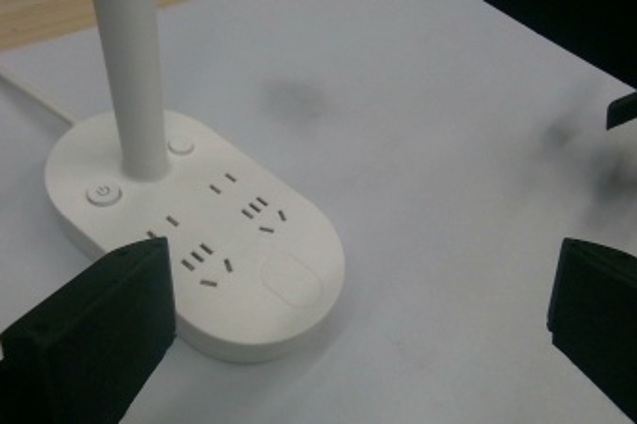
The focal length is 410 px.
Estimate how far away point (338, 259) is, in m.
0.225
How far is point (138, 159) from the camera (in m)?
0.208
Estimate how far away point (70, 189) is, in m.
0.208
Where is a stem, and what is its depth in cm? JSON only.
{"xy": [132, 85], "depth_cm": 17.4}
